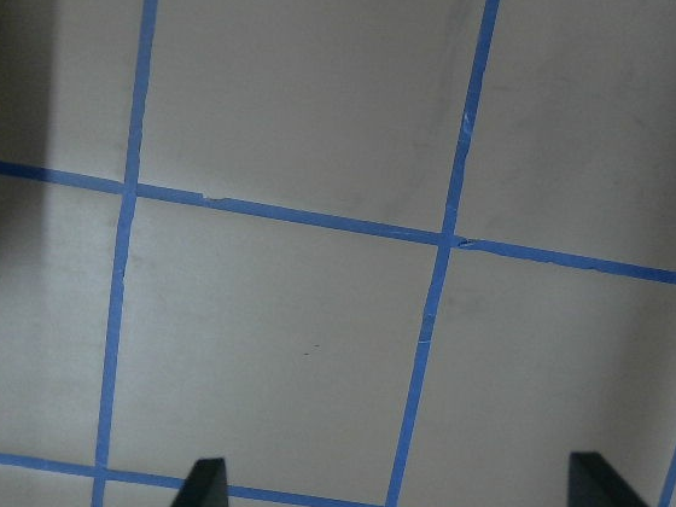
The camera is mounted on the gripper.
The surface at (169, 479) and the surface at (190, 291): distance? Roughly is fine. 167 millimeters
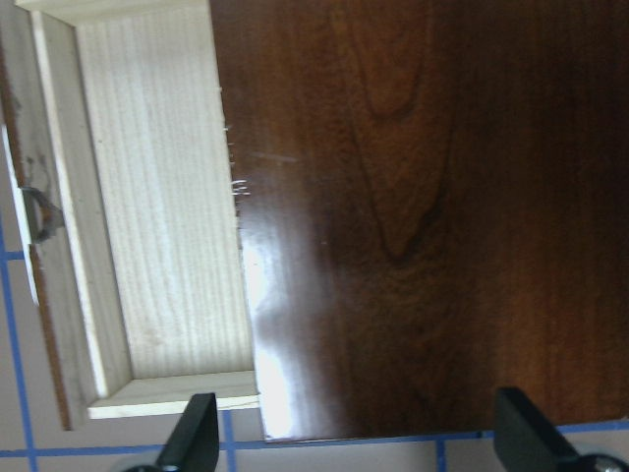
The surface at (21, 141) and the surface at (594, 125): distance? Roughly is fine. 379 millimeters
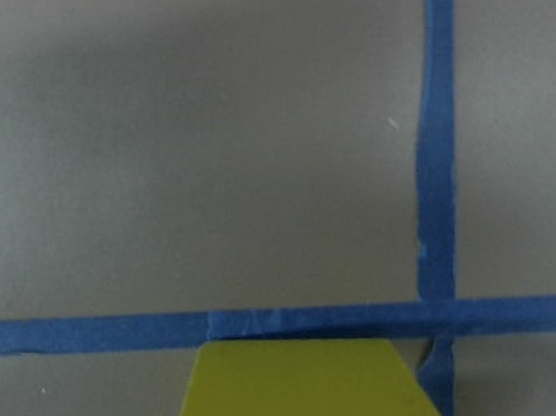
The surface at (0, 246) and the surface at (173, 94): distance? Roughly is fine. 61 millimeters
